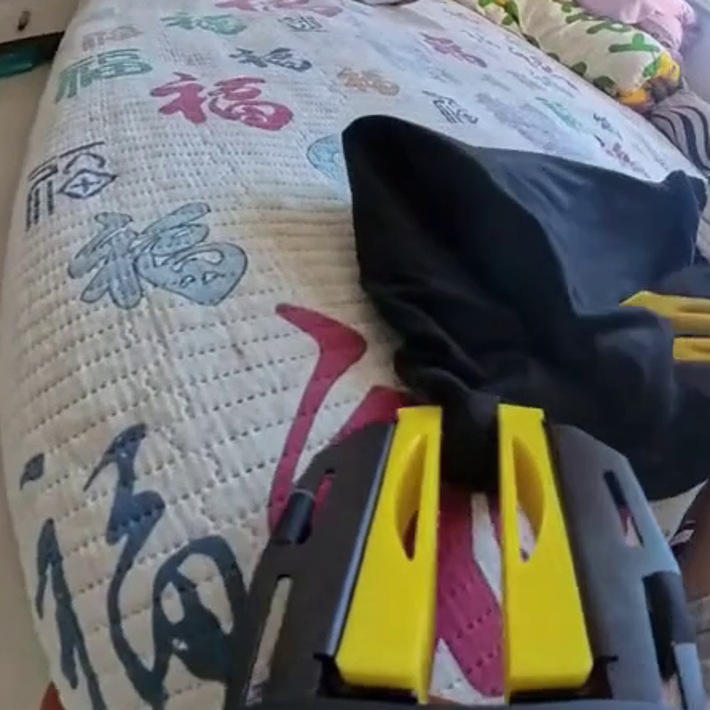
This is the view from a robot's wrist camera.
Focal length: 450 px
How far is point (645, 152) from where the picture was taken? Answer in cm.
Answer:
85.3 cm
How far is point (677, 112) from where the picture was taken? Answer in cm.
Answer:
128.8 cm
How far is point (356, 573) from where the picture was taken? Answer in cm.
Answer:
7.4 cm
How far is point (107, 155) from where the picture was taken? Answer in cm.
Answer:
28.5 cm
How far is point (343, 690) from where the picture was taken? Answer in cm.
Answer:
5.9 cm
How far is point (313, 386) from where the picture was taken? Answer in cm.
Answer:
20.0 cm
